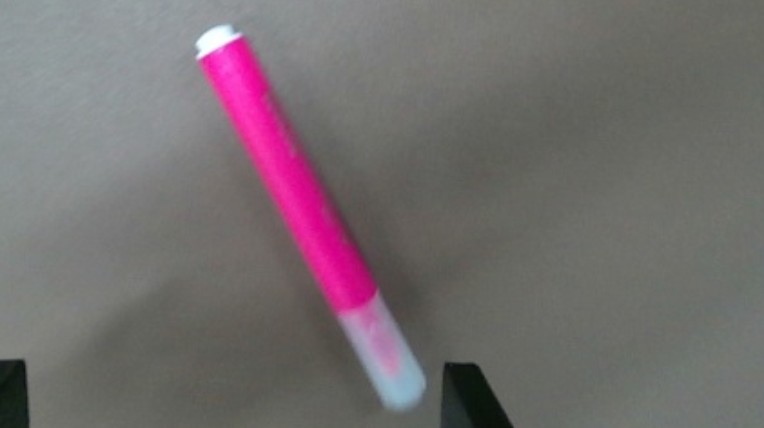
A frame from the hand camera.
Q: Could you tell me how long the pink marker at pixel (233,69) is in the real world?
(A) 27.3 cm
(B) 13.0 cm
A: (B)
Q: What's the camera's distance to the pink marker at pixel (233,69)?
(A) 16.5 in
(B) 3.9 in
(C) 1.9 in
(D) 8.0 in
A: (D)
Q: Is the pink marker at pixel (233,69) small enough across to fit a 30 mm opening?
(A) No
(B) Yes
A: (B)
